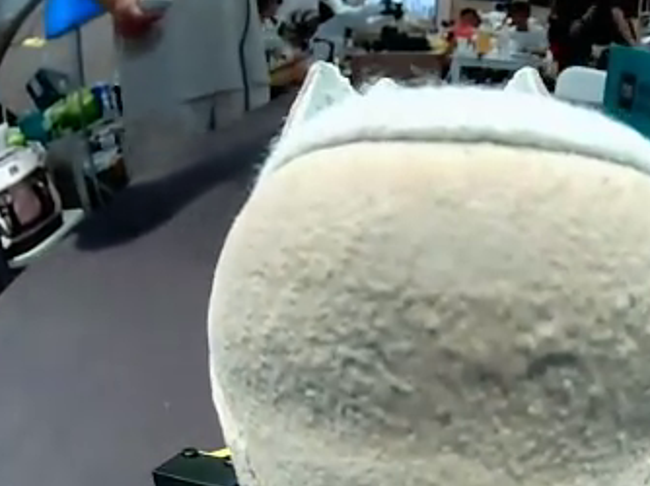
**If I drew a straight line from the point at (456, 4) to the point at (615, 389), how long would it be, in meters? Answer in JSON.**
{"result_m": 6.4}

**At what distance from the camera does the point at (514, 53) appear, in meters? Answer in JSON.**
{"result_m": 2.3}

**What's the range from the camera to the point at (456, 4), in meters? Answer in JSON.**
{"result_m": 5.1}

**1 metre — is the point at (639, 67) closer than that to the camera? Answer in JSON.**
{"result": true}

